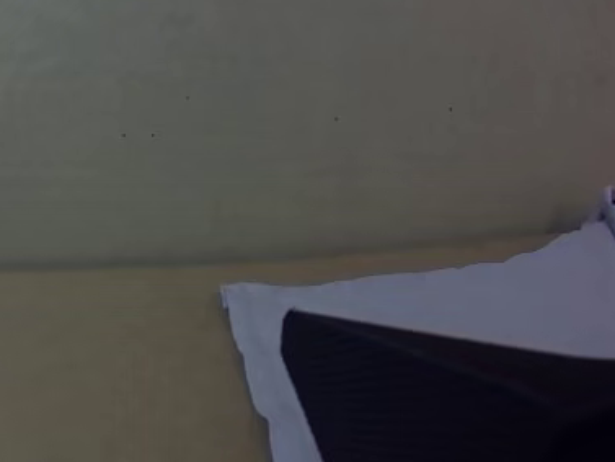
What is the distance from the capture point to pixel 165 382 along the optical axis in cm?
35.9

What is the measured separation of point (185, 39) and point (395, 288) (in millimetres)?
310

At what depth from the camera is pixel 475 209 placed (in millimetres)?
663

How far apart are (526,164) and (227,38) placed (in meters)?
0.393

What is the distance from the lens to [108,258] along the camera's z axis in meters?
0.570

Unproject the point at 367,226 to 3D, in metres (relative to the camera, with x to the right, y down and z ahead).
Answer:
(0.068, -0.005, 0.632)

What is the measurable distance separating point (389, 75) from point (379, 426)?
0.549 m

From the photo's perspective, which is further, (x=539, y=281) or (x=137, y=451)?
(x=539, y=281)

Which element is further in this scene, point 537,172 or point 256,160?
point 537,172

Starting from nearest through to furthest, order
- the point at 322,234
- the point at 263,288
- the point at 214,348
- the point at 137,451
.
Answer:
1. the point at 137,451
2. the point at 214,348
3. the point at 263,288
4. the point at 322,234

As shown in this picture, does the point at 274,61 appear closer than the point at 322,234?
Yes

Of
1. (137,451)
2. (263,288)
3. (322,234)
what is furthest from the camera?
(322,234)

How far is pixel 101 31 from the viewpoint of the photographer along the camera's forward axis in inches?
19.67

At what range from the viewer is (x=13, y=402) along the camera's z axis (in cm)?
31.5

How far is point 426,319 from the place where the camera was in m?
0.449

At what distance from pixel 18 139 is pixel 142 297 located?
8.28 inches

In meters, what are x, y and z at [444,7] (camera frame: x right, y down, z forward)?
(0.167, -0.238, 0.587)

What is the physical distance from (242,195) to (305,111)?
109 millimetres

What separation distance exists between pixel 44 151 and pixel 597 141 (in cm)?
69.0

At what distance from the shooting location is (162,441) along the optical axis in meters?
0.303

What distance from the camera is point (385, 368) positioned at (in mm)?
82

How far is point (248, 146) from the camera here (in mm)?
573

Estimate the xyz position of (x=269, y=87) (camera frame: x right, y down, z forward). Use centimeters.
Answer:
(-3.5, -14.4, 56.1)
